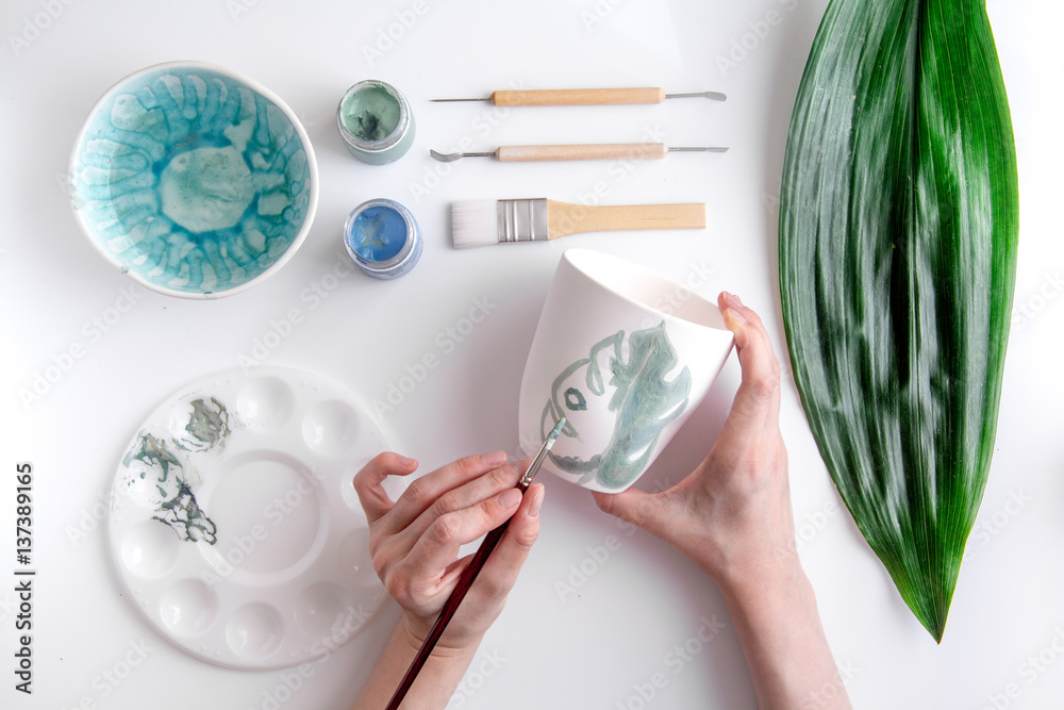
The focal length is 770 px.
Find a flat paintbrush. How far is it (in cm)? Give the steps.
Pixel: (562, 219)
Edge pixels: (451, 224), (704, 215)
Size in the image = sqrt((704 - 451)^2 + (224 - 215)^2) = 253 px
Real size: about 14.6 cm
Depth = focal length * real size / size in the image = 770 * 14.6 / 253 = 44.4 cm
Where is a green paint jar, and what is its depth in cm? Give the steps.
Pixel: (376, 121)
Edge pixels: (358, 83), (393, 160)
Size in the image = sqrt((393 - 358)^2 + (160 - 83)^2) = 85 px
Real size: about 4.7 cm
Depth = focal length * real size / size in the image = 770 * 4.7 / 85 = 42.6 cm
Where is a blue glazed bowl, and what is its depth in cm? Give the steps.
Pixel: (194, 179)
Edge pixels: (79, 136), (311, 221)
Size in the image = sqrt((311 - 79)^2 + (221 - 136)^2) = 247 px
Real size: about 13.8 cm
Depth = focal length * real size / size in the image = 770 * 13.8 / 247 = 43.0 cm
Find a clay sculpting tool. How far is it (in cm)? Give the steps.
Pixel: (576, 151)
Edge pixels: (429, 153), (727, 149)
Size in the image = sqrt((727 - 429)^2 + (153 - 149)^2) = 298 px
Real size: about 17.3 cm
Depth = focal length * real size / size in the image = 770 * 17.3 / 298 = 44.7 cm
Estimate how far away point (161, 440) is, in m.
0.440
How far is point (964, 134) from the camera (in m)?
0.439
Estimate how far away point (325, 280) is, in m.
0.448
